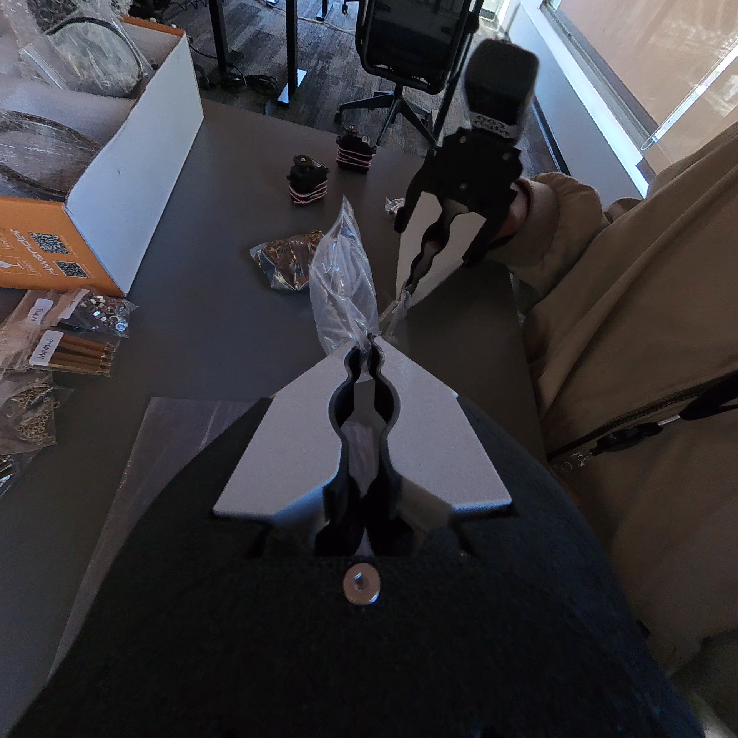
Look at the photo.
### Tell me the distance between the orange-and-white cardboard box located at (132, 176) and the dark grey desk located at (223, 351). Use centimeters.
~17.8 centimeters

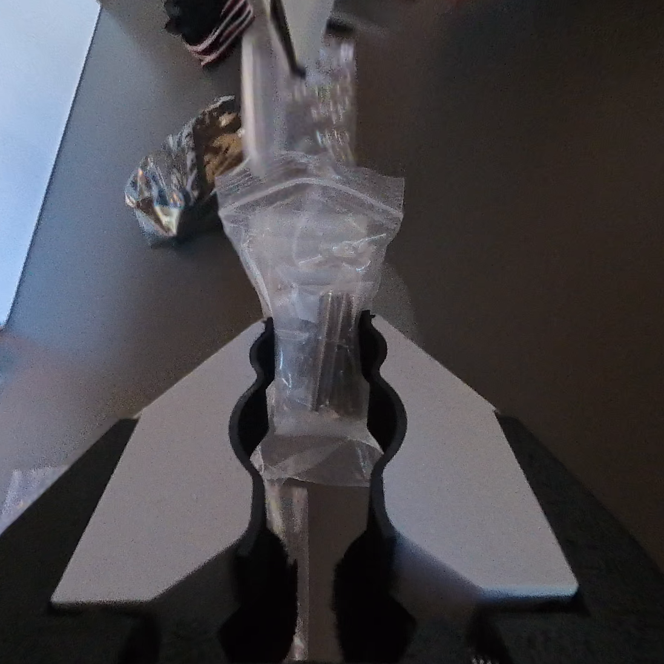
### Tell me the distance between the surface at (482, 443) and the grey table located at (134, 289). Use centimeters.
~23.4 centimeters

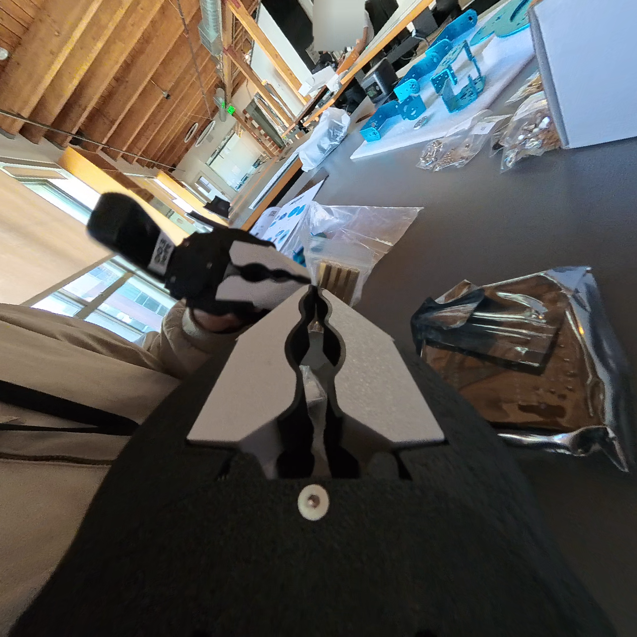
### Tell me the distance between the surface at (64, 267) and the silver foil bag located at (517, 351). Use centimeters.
~330.2 centimeters

